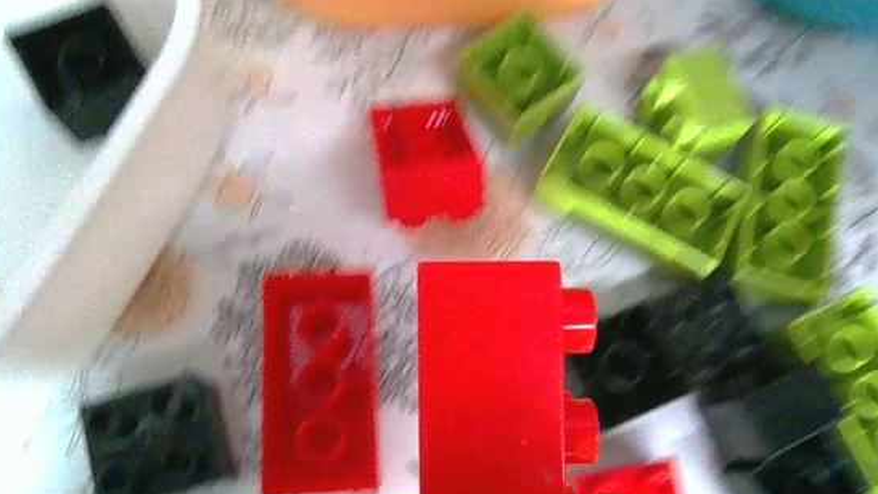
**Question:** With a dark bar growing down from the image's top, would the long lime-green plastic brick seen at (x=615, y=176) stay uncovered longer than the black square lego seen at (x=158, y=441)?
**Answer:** no

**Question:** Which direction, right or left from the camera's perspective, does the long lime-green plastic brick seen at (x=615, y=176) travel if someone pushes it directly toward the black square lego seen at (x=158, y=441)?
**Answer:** left

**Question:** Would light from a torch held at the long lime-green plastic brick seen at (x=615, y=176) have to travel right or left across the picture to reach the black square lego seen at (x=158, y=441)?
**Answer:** left

